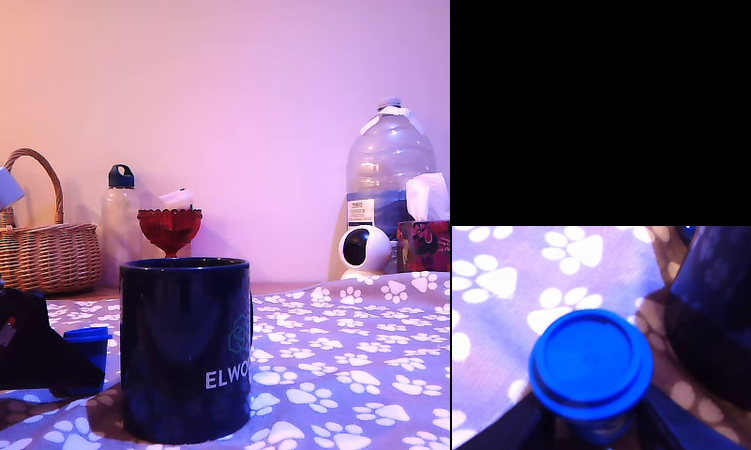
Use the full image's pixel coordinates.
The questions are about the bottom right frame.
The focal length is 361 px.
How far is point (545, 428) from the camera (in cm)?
10.5
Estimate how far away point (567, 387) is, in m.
0.092
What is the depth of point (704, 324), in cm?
13.1
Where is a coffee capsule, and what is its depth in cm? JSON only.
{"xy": [591, 363], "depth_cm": 9.6}
